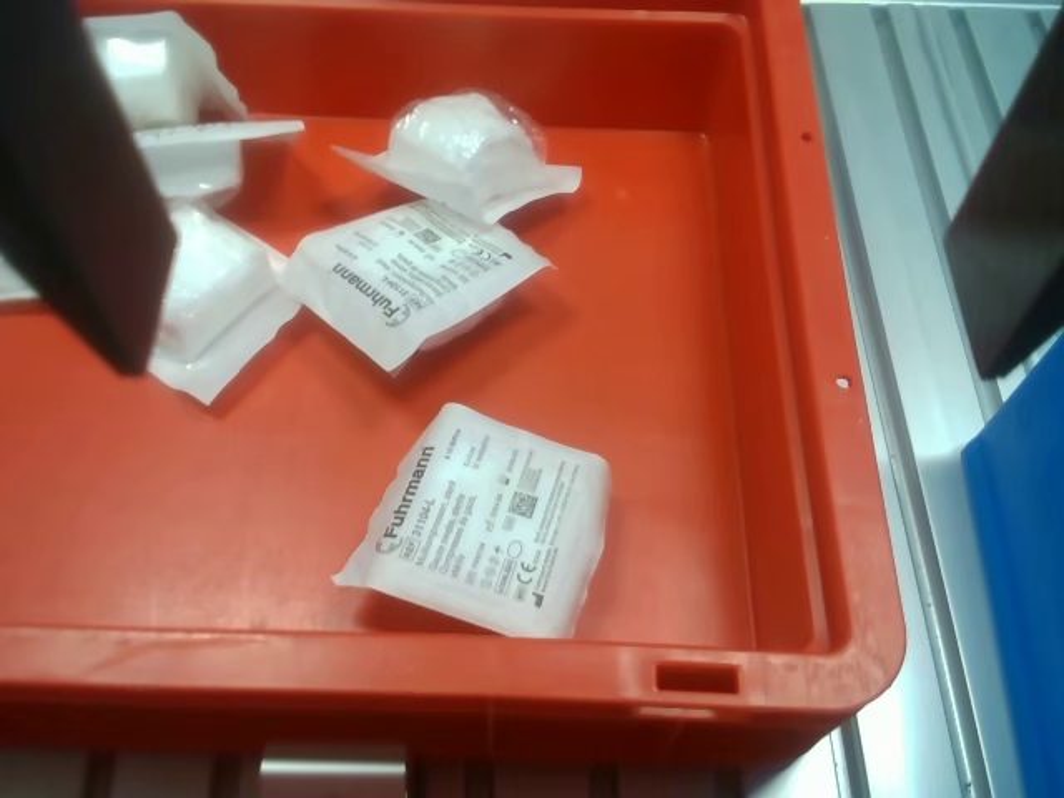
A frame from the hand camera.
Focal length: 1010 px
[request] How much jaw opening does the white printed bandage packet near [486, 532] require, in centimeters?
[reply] 7.4 centimeters
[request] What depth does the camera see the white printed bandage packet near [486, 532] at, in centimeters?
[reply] 32.9 centimeters
